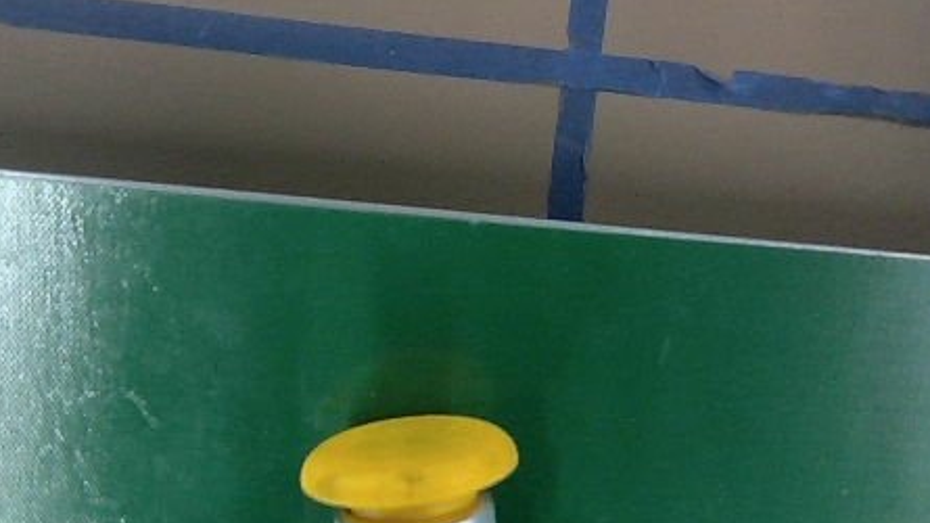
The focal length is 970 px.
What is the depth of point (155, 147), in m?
0.25
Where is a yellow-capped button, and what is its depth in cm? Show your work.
Position in the image: (412, 473)
Opposite edges: (301, 483), (514, 466)
Apparent size = √((514 − 301)² + (483 − 466)²) = 214 px
Actual size ≈ 4.0 cm
Depth = focal length × actual size ÷ apparent size = 970 × 4.0 ÷ 214 = 18.1 cm
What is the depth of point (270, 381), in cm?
19.4
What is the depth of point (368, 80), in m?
0.26
